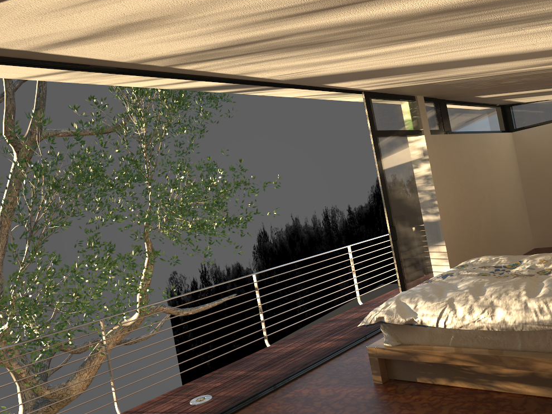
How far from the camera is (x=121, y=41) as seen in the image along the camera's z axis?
267 cm

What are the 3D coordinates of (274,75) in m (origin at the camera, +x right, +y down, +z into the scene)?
(-0.01, -1.06, 3.97)

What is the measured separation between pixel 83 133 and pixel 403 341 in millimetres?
10308

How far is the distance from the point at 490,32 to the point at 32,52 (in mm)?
2627

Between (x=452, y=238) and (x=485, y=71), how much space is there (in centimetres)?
240

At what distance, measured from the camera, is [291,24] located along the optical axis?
2481mm

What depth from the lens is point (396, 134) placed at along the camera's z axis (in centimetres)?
558

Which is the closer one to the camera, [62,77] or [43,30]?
[43,30]

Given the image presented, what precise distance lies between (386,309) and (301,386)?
941 millimetres

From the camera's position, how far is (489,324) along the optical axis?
2953 mm

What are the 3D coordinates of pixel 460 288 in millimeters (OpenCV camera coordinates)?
(1307, 580, 3437)

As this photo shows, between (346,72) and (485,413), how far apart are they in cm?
269

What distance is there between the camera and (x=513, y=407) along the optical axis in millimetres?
2774

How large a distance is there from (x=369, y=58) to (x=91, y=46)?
71.7 inches

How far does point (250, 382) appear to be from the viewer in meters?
4.16

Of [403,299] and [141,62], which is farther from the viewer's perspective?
[403,299]

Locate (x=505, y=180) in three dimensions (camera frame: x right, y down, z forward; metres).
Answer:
(3.61, -0.42, 7.54)

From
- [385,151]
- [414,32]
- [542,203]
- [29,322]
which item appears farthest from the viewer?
[542,203]

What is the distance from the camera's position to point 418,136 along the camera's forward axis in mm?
5931

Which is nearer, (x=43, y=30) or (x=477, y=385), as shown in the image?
(x=43, y=30)

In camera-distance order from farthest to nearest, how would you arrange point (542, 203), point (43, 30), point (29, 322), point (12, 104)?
1. point (12, 104)
2. point (542, 203)
3. point (29, 322)
4. point (43, 30)

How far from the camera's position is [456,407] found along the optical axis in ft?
9.59

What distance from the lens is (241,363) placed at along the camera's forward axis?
4.77m
